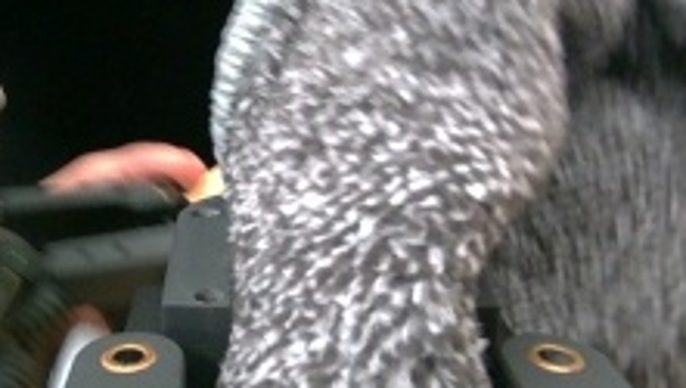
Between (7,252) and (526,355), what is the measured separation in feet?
0.473

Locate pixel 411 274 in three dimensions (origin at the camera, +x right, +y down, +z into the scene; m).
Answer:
(0.007, 0.008, 0.071)

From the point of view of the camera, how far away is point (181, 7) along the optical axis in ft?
3.426

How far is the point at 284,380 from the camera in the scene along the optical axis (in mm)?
66

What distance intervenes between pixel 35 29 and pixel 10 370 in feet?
3.008

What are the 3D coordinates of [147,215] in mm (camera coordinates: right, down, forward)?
(-58, 6, 195)

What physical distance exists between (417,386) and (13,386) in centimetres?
13.6

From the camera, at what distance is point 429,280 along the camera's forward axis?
0.233ft

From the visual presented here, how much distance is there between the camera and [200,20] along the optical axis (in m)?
1.062

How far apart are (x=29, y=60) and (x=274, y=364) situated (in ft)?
3.361

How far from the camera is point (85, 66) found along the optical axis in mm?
998

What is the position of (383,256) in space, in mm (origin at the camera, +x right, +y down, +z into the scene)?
(4, 7, 72)

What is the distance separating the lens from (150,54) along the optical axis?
103.8 cm

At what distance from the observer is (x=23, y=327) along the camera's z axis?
171 millimetres

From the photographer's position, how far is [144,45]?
1.031 m

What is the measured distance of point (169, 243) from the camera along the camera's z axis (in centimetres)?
18.6
